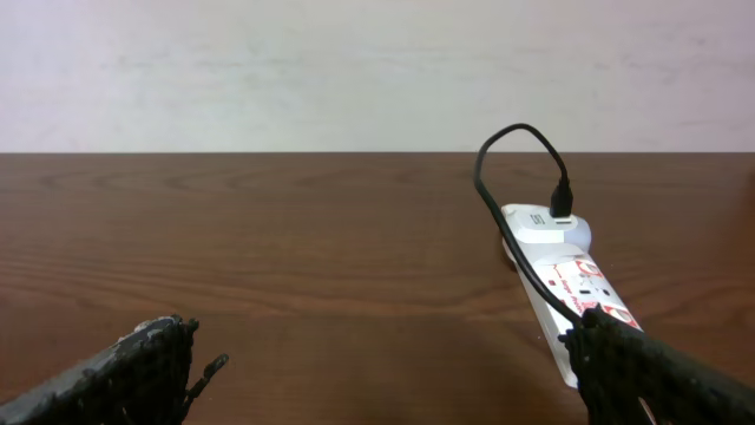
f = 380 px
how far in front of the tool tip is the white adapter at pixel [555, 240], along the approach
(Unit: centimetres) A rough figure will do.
22 centimetres in the pointing direction.
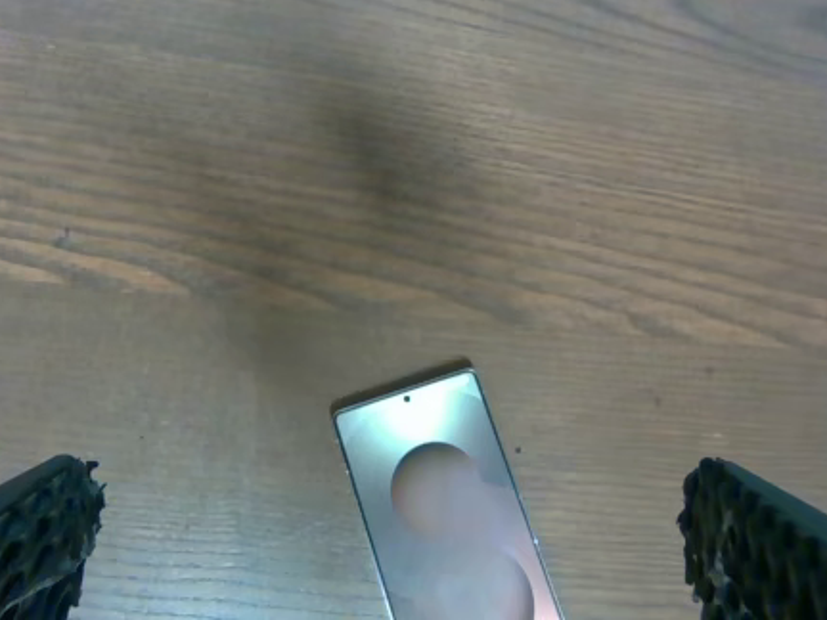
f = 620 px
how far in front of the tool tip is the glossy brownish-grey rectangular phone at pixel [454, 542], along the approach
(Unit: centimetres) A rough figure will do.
14 centimetres in the pointing direction.
